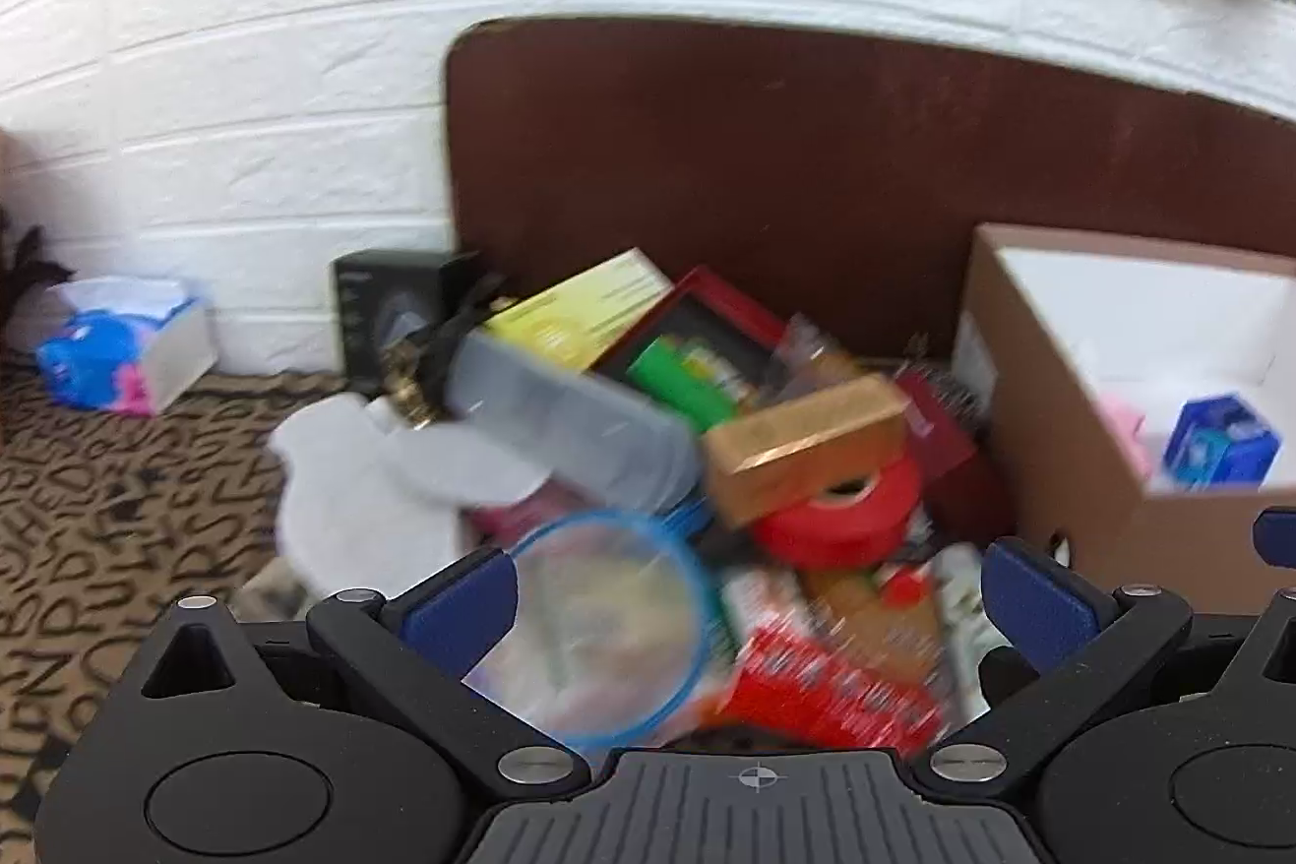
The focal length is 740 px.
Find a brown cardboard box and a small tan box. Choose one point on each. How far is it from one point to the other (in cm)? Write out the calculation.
Brown cardboard box: pixel (1135, 534), depth ≈ 25.6 cm
Small tan box: pixel (769, 460), depth ≈ 26.9 cm
Difference in the image plane ≈ 14.7 cm
Depth difference = 26.9 - 25.6 = 1.3 cm
Straight-line distance = √(difference in the image plane² + depth difference²) = √(14.7² + 1.3²) = 14.8 cm
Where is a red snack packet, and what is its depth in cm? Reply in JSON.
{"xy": [801, 690], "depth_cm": 24.9}
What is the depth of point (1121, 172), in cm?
45.6
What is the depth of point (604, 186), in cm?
45.5
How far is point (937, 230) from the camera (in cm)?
47.5
